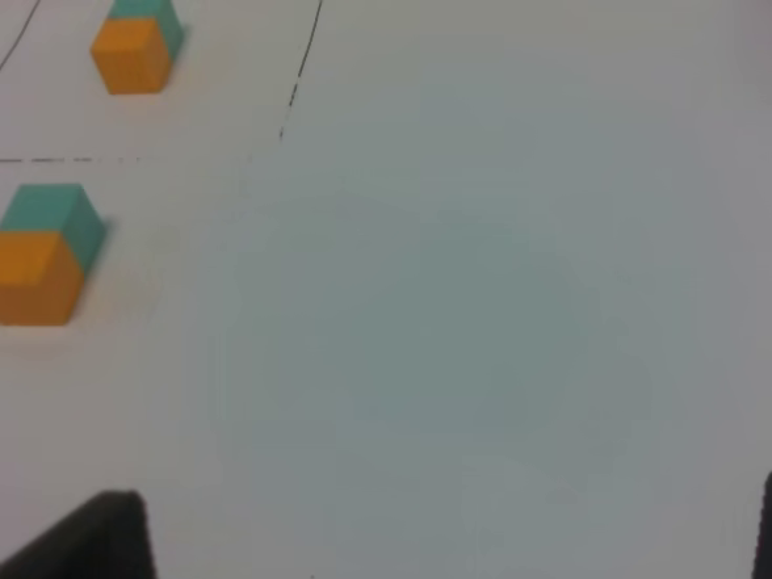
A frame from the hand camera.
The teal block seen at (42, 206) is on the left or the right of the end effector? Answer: left
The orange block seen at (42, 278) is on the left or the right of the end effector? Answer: left
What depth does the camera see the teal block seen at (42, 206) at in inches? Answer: 18.9 in
